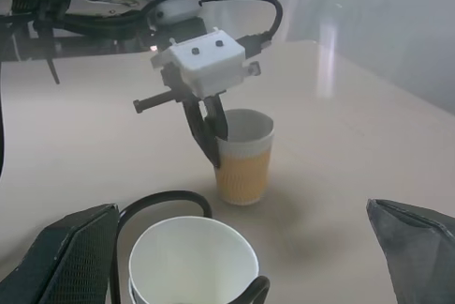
Query: Estimate how far from the lens the cup located at (241, 175) is.
1) 60.3 cm 2) 38.1 cm
Result: 2)
Query: What's your best estimate of how long the cup located at (241, 175) is?
1) 19.8 cm 2) 10.3 cm
Result: 2)
